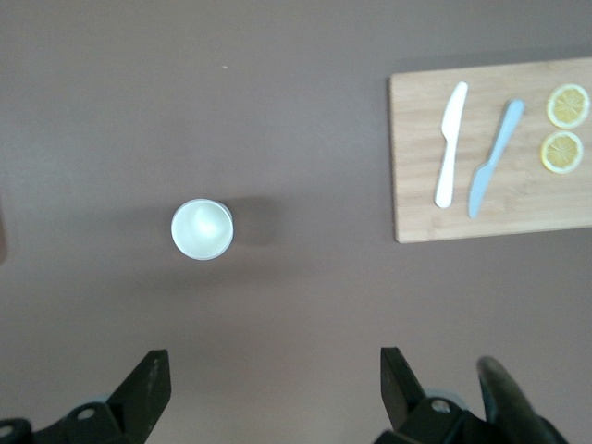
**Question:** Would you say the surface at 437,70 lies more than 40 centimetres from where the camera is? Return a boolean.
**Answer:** True

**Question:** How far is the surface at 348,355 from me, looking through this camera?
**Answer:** Around 56.8 centimetres.

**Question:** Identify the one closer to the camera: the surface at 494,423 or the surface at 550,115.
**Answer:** The surface at 494,423.

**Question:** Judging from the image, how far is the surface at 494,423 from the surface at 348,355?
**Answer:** Around 49.5 centimetres.

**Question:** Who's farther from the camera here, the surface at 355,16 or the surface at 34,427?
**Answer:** The surface at 34,427.

